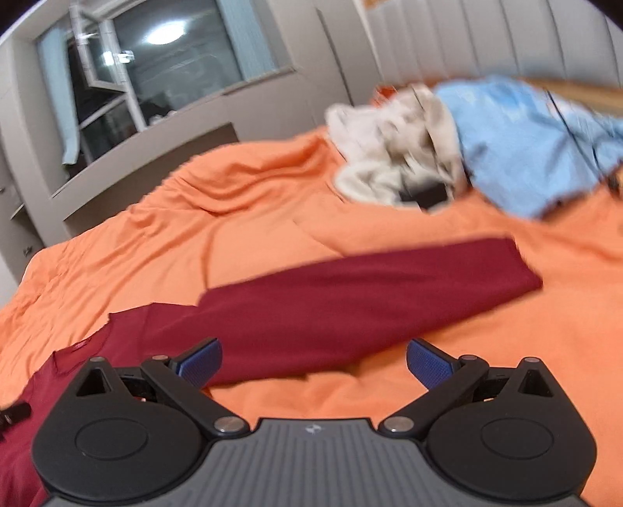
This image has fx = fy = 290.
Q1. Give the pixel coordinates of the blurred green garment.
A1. This photo doesn't show any blurred green garment.

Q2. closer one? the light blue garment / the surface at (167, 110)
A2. The light blue garment, by the look of it.

